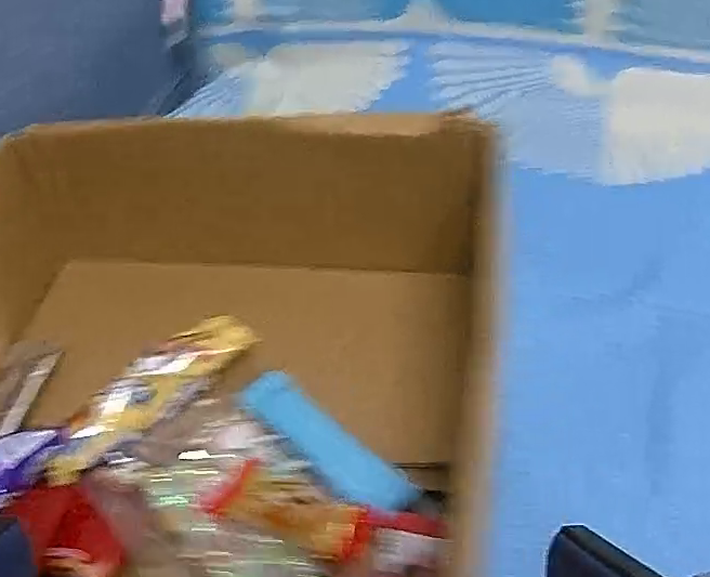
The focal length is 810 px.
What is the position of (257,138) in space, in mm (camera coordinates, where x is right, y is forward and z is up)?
(-50, 417, 79)

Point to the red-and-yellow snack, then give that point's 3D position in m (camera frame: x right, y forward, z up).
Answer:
[299, 534], at (-0.022, 0.314, -0.098)

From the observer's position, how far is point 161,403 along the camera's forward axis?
390mm

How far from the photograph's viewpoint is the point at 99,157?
1.464 feet

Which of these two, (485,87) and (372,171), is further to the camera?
(485,87)

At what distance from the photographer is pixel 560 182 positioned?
0.547 meters

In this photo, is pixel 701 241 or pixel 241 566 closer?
pixel 241 566

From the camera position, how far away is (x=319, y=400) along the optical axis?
402 millimetres

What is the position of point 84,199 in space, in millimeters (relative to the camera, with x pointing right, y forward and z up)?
(-162, 469, 55)

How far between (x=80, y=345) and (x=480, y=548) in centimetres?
29.5

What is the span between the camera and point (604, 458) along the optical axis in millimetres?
389

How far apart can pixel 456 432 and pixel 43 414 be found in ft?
0.716

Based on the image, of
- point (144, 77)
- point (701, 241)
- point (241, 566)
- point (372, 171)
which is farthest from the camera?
point (144, 77)

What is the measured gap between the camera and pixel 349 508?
313mm

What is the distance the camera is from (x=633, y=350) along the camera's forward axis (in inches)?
17.13

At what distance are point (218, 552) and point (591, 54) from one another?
1.636 feet

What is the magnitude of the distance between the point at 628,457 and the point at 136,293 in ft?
0.963

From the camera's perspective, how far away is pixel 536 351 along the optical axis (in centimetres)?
44.7
